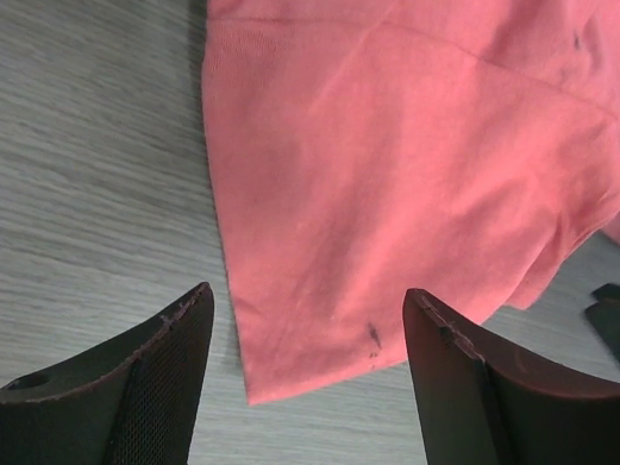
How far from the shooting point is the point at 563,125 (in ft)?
0.666

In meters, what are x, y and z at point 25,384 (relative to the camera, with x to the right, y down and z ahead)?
(-0.045, 0.024, 0.074)

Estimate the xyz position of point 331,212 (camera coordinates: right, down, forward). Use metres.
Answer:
(0.008, -0.008, 0.184)

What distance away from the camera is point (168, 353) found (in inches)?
4.02

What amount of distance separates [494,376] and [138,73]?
13.7cm

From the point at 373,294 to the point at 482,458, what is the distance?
0.376 ft

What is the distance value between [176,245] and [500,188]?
142mm

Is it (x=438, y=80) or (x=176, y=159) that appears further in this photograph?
(x=438, y=80)

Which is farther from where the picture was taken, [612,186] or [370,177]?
[612,186]

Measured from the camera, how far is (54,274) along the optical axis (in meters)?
0.165

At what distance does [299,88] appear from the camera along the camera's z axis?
17.2 centimetres

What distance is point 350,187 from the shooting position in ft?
0.612

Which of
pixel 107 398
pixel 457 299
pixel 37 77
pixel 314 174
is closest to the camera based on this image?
pixel 107 398

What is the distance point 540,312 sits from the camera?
26.3cm

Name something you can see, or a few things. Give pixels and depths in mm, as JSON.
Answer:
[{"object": "sleeve", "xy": [417, 192], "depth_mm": 194}]

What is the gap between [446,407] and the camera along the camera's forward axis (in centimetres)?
10.2

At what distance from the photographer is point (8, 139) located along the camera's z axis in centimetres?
14.7

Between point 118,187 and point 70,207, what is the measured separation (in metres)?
0.017
